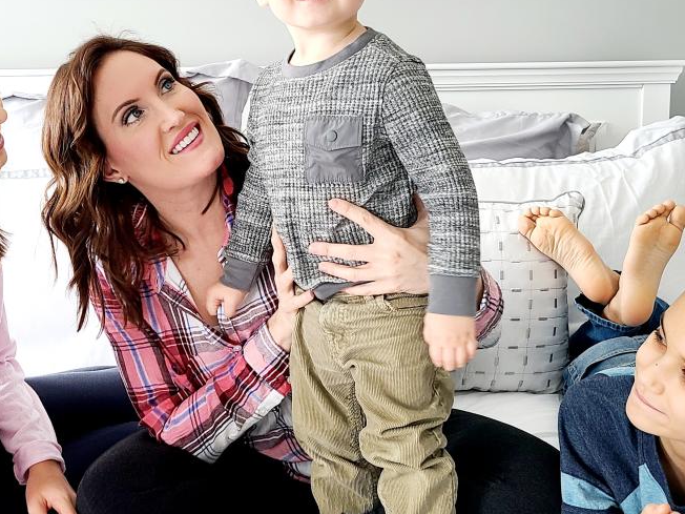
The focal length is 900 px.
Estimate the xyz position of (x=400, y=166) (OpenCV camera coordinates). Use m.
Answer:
(0.08, -0.12, 1.24)

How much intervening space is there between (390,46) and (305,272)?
1.08 feet

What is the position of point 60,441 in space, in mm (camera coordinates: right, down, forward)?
(-483, 316, 1537)

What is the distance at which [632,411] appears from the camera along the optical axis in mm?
1109

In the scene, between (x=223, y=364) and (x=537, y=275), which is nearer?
(x=223, y=364)

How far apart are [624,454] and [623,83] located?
1.67 metres

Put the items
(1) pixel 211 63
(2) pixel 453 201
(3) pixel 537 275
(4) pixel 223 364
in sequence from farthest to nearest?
1. (1) pixel 211 63
2. (3) pixel 537 275
3. (4) pixel 223 364
4. (2) pixel 453 201

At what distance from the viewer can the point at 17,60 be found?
247 centimetres

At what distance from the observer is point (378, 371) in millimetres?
1183

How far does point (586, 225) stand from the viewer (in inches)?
74.6

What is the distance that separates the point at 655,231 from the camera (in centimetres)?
152

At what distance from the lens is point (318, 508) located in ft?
4.23

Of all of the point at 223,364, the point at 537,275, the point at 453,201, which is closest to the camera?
the point at 453,201

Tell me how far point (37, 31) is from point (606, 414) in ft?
6.41

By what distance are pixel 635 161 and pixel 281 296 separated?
1085mm

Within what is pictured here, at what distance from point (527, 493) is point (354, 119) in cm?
53

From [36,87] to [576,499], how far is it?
179cm

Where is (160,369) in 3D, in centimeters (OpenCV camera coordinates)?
(-27, 17, 135)

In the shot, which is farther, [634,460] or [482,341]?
[482,341]

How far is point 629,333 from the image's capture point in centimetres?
161

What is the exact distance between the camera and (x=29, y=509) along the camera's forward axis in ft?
4.03

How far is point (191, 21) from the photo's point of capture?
2518 millimetres

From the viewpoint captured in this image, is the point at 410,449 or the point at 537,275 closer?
the point at 410,449
